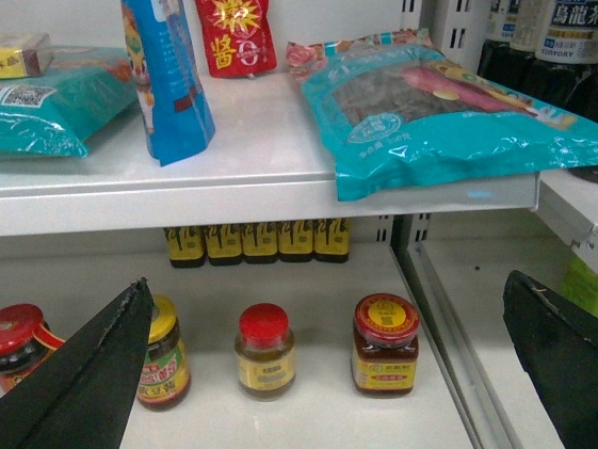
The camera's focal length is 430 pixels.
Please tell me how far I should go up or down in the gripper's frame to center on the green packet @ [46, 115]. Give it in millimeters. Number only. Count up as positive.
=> -36
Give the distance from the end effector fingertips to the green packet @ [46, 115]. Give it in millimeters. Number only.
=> 300
